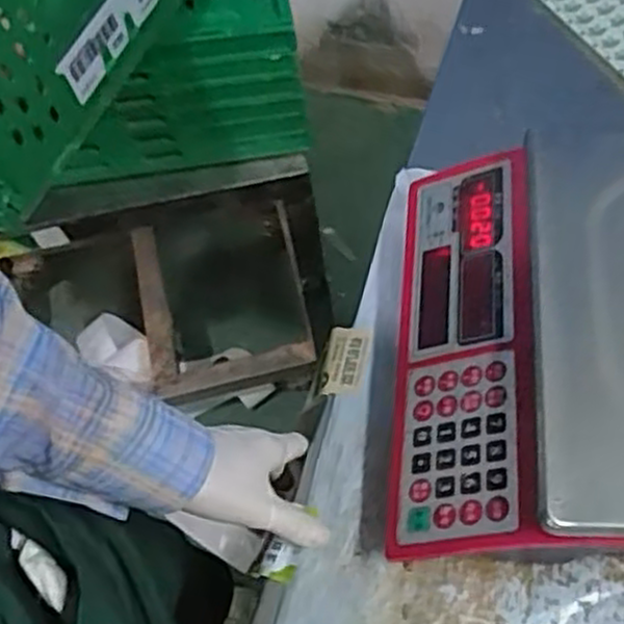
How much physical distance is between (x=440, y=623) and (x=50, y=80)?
51.0 centimetres

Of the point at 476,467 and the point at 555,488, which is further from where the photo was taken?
the point at 476,467

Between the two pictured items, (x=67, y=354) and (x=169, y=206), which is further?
(x=169, y=206)

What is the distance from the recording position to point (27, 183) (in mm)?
687

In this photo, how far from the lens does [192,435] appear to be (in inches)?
18.71

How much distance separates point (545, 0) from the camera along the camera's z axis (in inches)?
32.06

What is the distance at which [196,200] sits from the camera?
963 millimetres

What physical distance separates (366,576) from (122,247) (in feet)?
3.44

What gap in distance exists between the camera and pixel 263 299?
1540mm

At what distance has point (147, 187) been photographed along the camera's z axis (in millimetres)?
958

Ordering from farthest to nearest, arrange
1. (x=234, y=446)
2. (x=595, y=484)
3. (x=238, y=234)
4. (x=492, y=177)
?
(x=238, y=234) > (x=492, y=177) > (x=234, y=446) > (x=595, y=484)

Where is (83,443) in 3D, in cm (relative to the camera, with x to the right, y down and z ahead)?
(-11.4, 6.9, 44.0)

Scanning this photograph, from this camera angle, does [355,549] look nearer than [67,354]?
No

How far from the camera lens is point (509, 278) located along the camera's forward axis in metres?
0.52

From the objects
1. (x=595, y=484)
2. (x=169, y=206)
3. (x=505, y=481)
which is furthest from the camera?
(x=169, y=206)

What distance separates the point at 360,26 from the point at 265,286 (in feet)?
1.98

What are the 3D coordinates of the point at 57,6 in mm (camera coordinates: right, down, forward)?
(-191, -237, 672)

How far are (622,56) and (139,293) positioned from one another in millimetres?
934

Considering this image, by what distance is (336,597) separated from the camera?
0.50 meters

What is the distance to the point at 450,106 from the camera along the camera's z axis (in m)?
0.77

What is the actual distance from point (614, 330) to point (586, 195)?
4.29 inches

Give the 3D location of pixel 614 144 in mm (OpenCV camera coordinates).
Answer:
(221, -123, 549)

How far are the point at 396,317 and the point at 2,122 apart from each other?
1.075 feet
